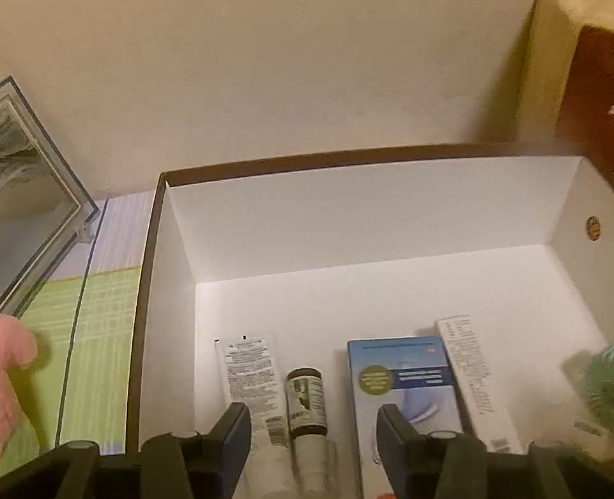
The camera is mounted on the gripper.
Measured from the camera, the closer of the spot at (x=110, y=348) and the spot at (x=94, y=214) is the spot at (x=110, y=348).
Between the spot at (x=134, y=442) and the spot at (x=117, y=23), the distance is 36.7 cm.
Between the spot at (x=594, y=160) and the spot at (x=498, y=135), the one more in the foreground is the spot at (x=594, y=160).
